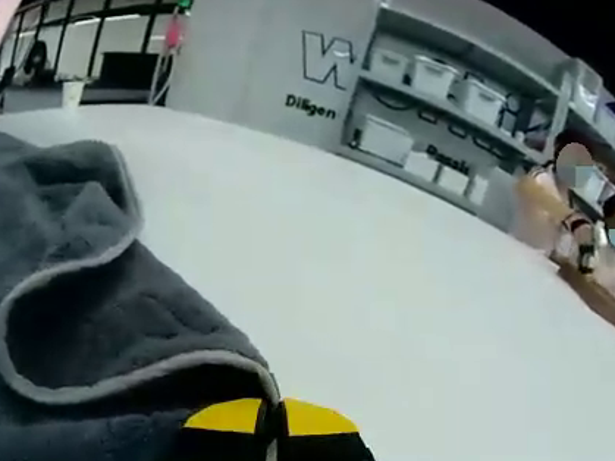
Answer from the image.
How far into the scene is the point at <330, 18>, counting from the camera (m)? 2.334 m
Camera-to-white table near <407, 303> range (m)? 0.244 m
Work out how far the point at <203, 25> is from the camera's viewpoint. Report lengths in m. 2.366 m
